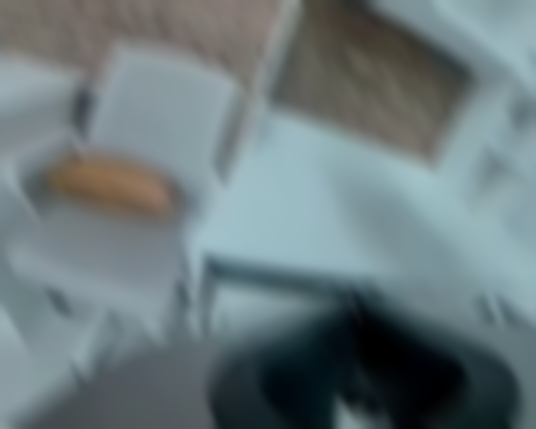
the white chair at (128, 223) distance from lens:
29.3 in.
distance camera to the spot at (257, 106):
21.5 in.
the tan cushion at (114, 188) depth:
27.7 in.
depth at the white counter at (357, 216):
19.4 in.
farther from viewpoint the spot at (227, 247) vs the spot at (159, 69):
The spot at (159, 69).
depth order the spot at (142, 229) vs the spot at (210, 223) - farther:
The spot at (142, 229).
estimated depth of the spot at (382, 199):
23.3 in.
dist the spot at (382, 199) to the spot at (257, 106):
15.0 in.
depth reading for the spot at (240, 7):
25.6 in.
